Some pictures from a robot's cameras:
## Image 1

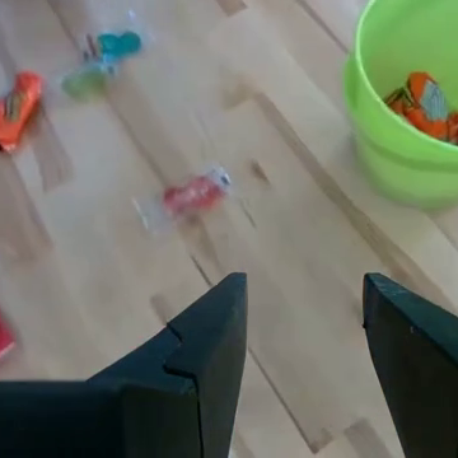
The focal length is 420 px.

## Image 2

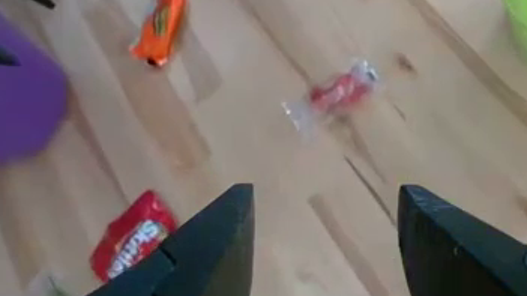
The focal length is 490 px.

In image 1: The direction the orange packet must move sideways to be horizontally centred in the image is right.
